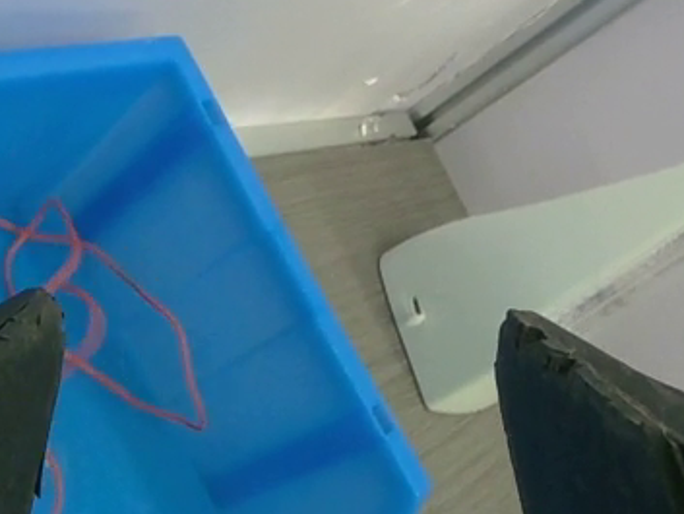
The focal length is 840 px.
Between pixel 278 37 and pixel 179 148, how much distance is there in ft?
0.41

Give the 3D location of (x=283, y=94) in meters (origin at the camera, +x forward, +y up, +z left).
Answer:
(0.507, 0.100, 0.036)

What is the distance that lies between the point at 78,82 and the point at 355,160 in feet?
0.98

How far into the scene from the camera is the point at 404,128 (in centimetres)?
64.7

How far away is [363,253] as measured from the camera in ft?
1.74

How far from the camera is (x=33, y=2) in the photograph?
0.30 metres

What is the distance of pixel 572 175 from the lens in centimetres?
64.8

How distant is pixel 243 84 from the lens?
45.9 centimetres

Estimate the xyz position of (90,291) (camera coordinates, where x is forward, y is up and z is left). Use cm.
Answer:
(37.2, -1.5, 11.4)

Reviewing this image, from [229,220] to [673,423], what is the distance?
0.822 feet

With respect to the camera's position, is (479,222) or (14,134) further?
(479,222)

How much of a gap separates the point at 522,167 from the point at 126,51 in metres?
0.43

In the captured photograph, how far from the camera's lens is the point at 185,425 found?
14.52 inches

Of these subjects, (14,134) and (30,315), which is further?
(14,134)

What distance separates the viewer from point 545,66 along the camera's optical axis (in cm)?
64.0

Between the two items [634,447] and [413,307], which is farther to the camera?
[413,307]

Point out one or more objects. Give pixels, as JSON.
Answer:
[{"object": "red cable", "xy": [92, 332]}]

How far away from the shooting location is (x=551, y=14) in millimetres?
603
